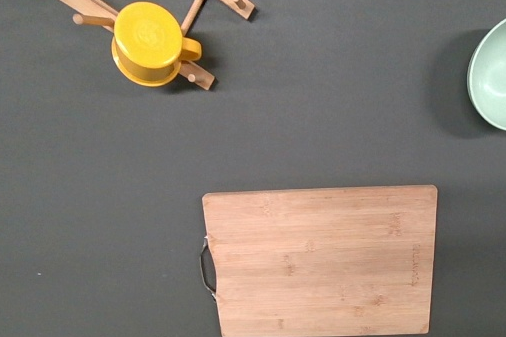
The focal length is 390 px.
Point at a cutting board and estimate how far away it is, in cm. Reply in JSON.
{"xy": [326, 262], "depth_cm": 57.7}
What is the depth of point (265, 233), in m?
0.565
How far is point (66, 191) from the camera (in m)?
0.562
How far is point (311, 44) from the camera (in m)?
0.494
